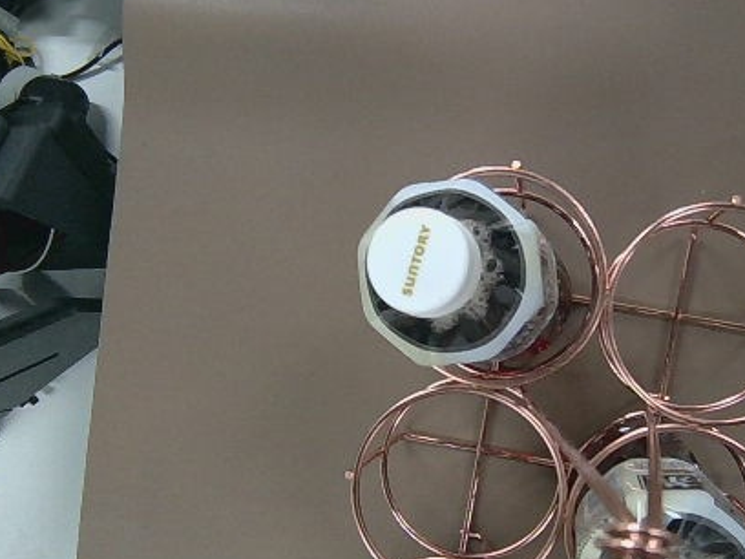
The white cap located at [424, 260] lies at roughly 263 mm from the camera.
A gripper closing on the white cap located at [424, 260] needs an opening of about 36 mm.
